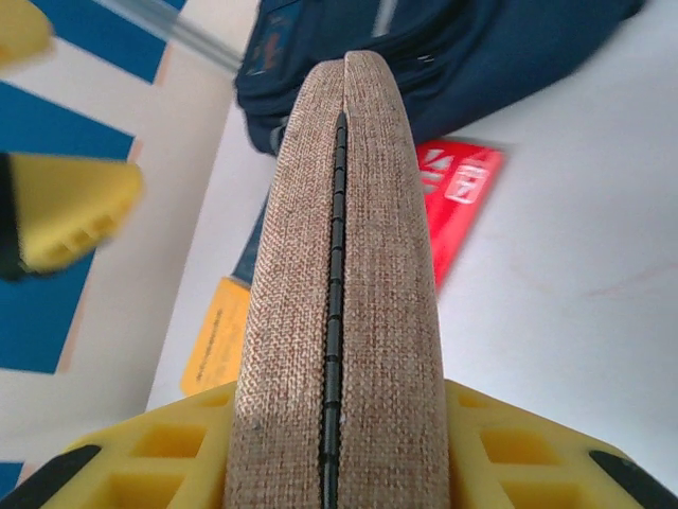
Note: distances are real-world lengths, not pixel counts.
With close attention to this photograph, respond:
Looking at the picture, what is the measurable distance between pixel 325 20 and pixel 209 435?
323 millimetres

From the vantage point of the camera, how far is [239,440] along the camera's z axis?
0.202 feet

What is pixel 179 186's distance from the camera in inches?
30.33

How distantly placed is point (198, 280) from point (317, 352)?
1.923 feet

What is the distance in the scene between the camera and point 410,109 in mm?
269

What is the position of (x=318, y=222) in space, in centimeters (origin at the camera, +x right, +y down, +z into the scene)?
(-0.3, -0.6, 7.5)

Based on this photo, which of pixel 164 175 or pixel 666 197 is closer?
pixel 666 197

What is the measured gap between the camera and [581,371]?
0.178 metres

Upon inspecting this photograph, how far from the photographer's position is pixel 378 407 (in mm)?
61

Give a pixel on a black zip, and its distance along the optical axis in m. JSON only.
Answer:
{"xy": [337, 233], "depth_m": 0.073}

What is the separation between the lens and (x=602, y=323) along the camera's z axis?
177mm

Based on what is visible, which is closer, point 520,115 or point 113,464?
point 113,464

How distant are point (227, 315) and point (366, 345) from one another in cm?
41.3

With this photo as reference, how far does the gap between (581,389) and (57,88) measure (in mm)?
813

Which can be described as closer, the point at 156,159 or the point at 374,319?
the point at 374,319

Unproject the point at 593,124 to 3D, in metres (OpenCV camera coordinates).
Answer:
(0.129, -0.065, 0.206)

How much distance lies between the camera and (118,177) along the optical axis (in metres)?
0.200

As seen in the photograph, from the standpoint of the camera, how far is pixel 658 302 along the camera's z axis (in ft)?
0.537
